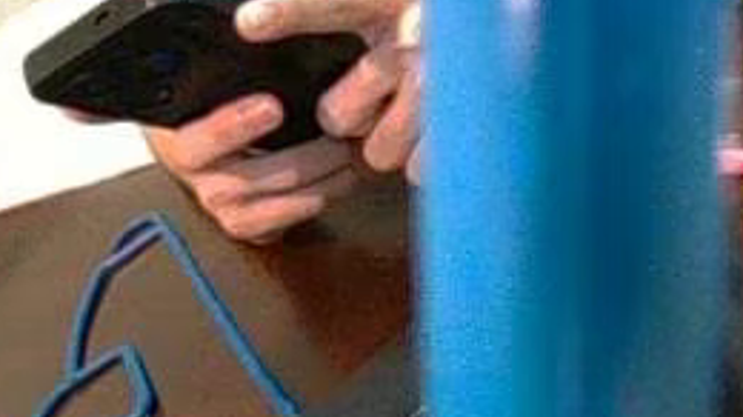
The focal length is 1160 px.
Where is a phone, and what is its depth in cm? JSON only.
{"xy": [155, 55], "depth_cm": 42.2}
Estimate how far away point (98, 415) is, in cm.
53.4
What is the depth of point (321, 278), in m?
0.54
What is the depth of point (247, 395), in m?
0.49
